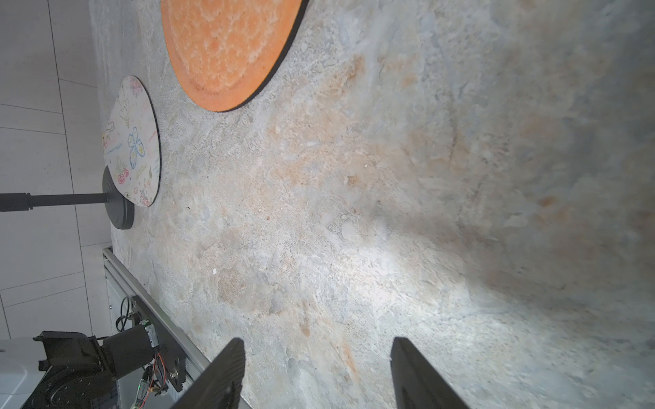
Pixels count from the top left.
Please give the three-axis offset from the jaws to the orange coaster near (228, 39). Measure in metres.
left: 0.082, up: 0.126 and forward: 0.183
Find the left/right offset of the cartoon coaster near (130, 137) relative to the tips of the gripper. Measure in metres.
left: 0.311
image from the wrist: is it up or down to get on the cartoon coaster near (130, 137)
up
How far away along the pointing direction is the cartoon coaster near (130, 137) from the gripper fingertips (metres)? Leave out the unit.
0.321
